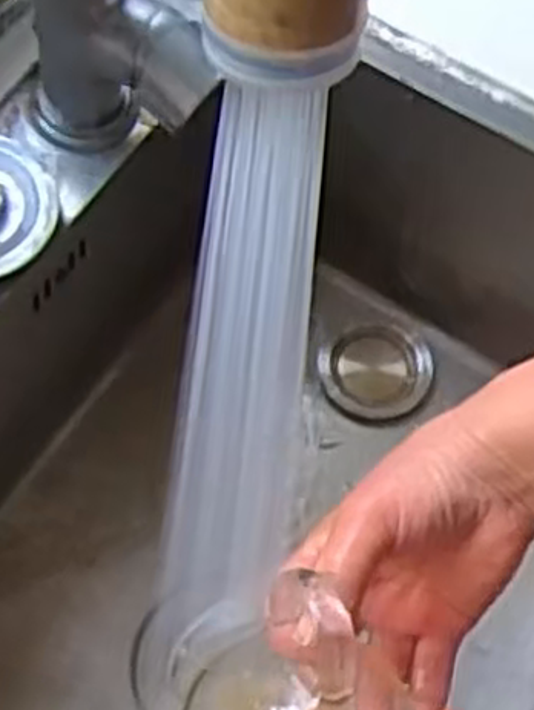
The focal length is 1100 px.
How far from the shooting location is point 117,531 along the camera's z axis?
69.8cm

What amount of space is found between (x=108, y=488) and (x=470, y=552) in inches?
11.85

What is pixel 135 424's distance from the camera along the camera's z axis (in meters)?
0.73

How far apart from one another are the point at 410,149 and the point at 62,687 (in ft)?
1.24

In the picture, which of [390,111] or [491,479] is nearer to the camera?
[491,479]

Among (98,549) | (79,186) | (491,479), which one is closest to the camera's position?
(491,479)

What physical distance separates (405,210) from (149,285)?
0.564ft

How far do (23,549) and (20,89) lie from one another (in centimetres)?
28.6

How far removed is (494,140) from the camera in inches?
23.79

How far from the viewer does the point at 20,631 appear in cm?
66.2

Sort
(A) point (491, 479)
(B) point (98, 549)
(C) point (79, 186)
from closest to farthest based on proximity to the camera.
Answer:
(A) point (491, 479) → (C) point (79, 186) → (B) point (98, 549)

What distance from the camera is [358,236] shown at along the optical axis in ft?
2.43

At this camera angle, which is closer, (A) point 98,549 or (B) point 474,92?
(B) point 474,92

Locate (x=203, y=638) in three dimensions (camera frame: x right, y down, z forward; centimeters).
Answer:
(-2.7, 12.2, 46.6)

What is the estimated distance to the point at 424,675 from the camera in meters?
0.50

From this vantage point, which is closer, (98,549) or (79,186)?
(79,186)

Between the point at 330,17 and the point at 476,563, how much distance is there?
287 mm

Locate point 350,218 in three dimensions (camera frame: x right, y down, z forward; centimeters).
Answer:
(5.3, -8.9, 72.7)

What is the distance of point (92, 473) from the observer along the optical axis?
0.71m

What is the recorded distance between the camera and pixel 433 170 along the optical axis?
649mm

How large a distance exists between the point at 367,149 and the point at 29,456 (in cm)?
28.8

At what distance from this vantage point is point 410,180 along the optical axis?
66.9 centimetres

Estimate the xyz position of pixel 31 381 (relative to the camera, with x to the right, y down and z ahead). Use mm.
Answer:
(-155, 17, 710)
